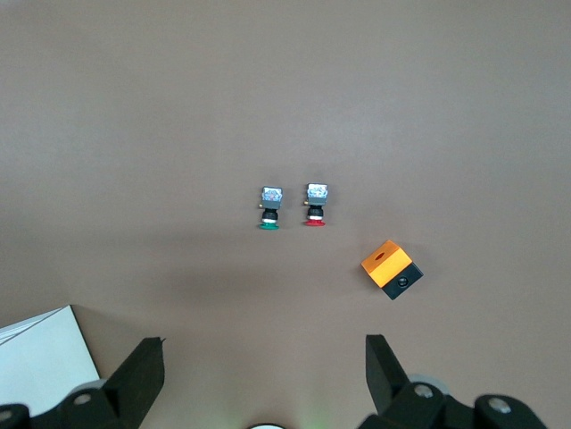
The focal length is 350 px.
the spot at (218, 278) camera range (mm): 683
distance from the spot at (227, 72) to the spot at (496, 308) (mm): 693
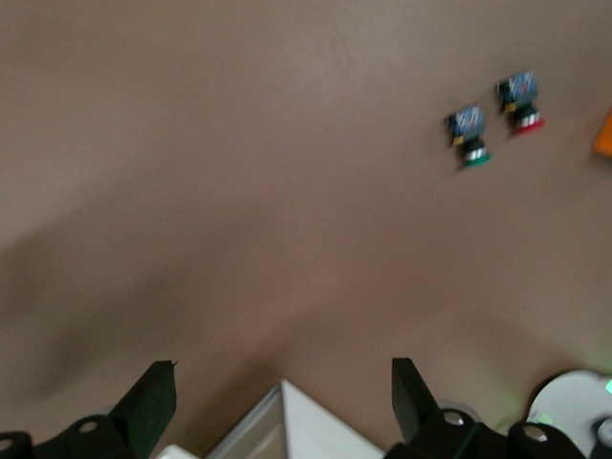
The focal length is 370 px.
the spot at (260, 314) camera range (mm): 555
distance from the spot at (85, 71) to the spot at (193, 276) (mm): 295
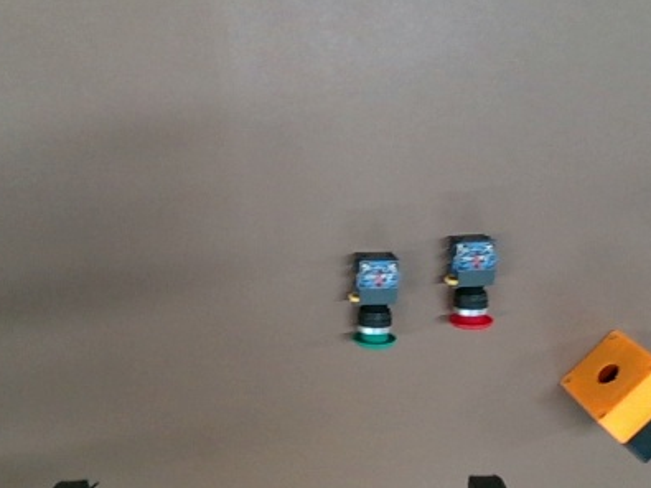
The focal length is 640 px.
the spot at (576, 444) camera range (mm): 624
distance from the spot at (345, 234) to the spot at (210, 241) (mm): 114
